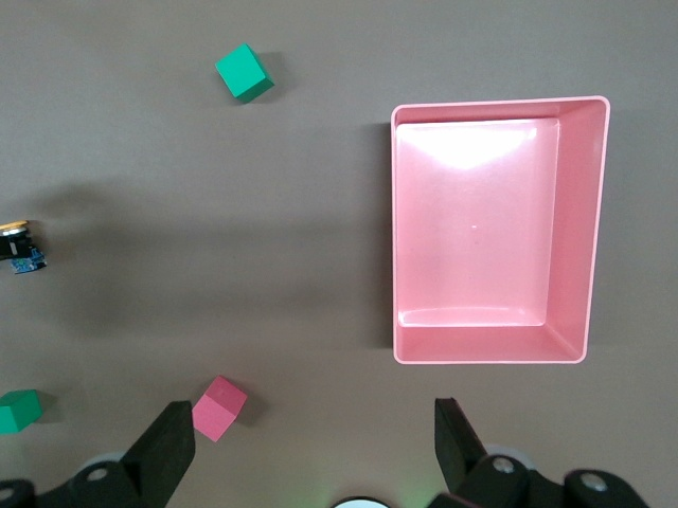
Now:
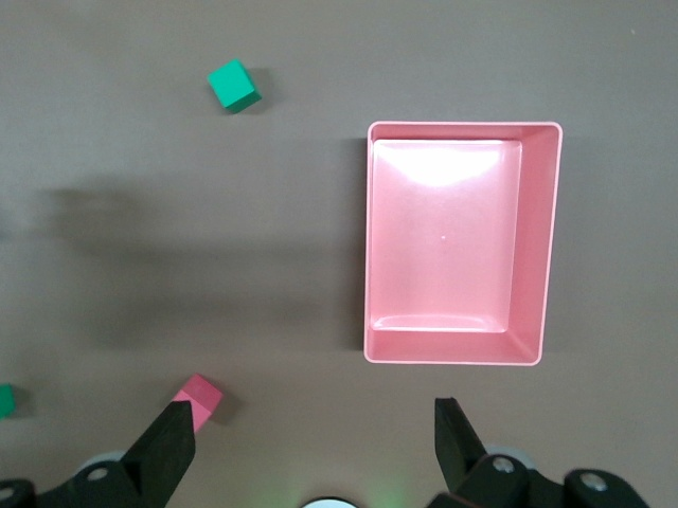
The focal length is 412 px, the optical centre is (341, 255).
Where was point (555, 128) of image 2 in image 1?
[601, 102]
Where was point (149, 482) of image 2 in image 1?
on the gripper
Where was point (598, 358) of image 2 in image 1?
[645, 350]
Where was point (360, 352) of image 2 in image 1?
[389, 352]
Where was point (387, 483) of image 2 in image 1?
[419, 482]
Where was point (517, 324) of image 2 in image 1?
[557, 317]
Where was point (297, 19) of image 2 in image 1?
out of view
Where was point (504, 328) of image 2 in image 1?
[542, 321]
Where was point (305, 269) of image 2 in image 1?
[327, 265]
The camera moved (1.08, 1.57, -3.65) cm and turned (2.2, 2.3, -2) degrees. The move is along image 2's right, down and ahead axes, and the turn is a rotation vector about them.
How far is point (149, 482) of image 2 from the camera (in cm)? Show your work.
Same point in image 1: it moves with the camera, so can't triangulate
Depth ≈ 11.6 cm
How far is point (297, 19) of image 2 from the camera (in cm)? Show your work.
Same point in image 1: out of view, so can't triangulate
Depth ≈ 58.5 cm
